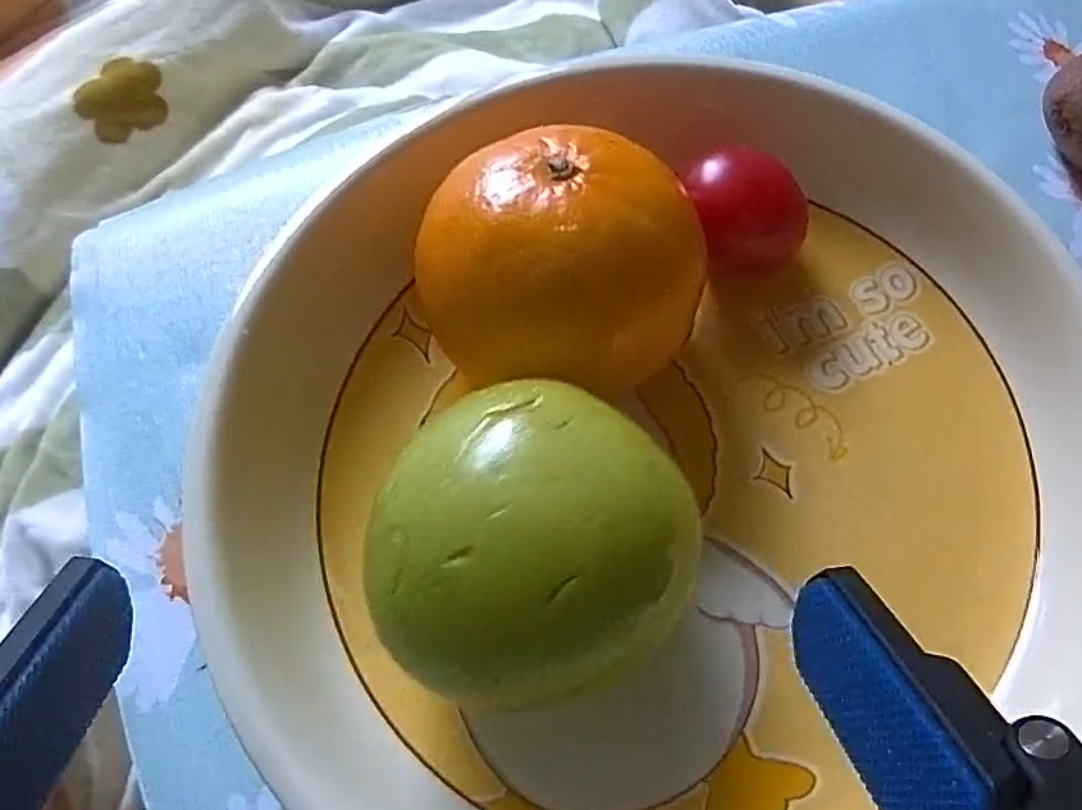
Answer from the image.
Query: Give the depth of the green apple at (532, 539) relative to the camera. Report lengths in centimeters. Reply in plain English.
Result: The camera sees the green apple at (532, 539) at a depth of 10.7cm.
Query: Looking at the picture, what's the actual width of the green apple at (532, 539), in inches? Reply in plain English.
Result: The width across the green apple at (532, 539) works out to 2.0in.
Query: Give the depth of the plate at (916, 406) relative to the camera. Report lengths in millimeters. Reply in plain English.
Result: In camera coordinates, the plate at (916, 406) has a depth of 161mm.
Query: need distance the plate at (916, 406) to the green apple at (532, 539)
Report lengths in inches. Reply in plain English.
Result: The actual distance between the plate at (916, 406) and the green apple at (532, 539) is close to 4.3in.
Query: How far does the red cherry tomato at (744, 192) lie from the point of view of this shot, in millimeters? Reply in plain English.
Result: From the viewpoint of this photo, the red cherry tomato at (744, 192) is 167mm away.
